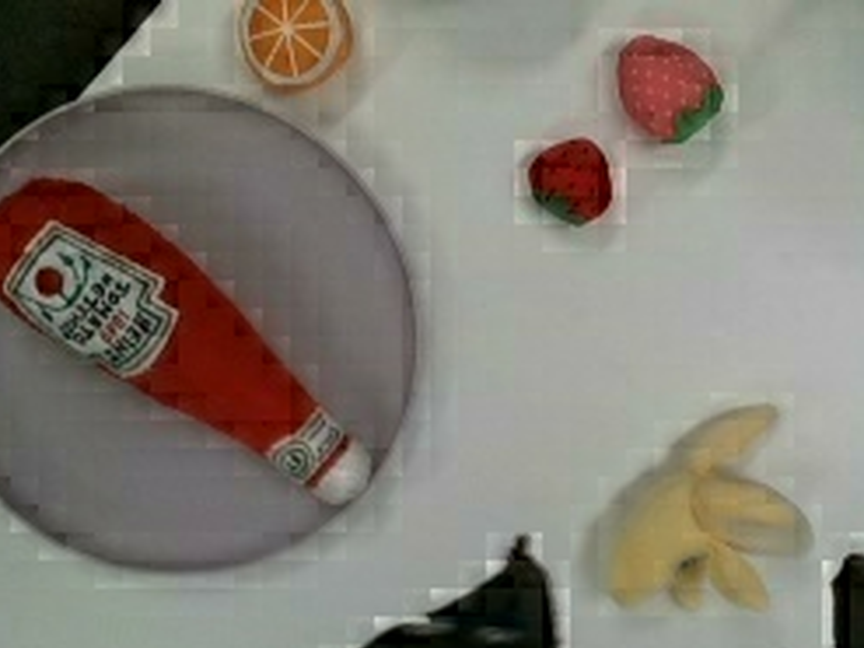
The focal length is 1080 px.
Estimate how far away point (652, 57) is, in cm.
54.7
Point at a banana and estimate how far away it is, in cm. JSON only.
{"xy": [694, 513], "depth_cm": 56.5}
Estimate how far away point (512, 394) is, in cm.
56.6
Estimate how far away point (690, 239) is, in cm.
56.7
